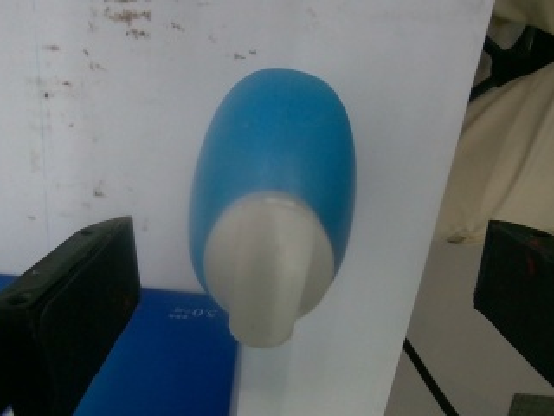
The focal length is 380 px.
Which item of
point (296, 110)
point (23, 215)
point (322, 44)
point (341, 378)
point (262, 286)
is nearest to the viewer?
point (262, 286)

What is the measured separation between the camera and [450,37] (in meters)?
0.263

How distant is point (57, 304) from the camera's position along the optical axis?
65 millimetres

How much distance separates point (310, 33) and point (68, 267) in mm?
234

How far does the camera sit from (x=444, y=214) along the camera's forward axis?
433 millimetres

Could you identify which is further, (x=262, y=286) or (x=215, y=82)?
(x=215, y=82)

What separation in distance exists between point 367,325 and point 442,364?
0.931 metres

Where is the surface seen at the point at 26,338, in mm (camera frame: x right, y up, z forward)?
(-40, -21, 59)

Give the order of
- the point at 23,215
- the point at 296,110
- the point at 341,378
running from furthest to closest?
the point at 341,378, the point at 23,215, the point at 296,110

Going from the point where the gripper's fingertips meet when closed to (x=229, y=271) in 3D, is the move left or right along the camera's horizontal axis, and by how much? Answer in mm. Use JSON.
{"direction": "left", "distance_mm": 18}

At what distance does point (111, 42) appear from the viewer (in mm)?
250

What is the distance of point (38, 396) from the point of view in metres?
0.063

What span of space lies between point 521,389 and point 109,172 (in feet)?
4.418

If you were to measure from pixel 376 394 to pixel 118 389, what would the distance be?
240mm

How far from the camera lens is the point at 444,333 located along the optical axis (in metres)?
1.056

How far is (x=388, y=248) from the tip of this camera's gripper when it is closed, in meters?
0.210

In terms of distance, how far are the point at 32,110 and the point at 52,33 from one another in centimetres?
5.4

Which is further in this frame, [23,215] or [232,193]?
[23,215]

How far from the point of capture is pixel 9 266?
291mm

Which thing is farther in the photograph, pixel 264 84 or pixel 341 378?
pixel 341 378

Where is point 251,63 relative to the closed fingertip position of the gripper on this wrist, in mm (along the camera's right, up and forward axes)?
(-24, 108, 146)

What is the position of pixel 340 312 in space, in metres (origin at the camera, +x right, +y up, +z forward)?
(0.053, -0.088, 0.318)

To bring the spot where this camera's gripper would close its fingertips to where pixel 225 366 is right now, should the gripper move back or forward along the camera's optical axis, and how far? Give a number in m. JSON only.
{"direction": "forward", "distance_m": 0.113}

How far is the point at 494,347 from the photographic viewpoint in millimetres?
1084

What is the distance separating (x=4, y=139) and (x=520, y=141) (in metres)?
0.480

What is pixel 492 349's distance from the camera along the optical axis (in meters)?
1.087

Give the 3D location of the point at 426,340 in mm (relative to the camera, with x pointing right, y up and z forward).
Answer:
(419, -371, 1058)
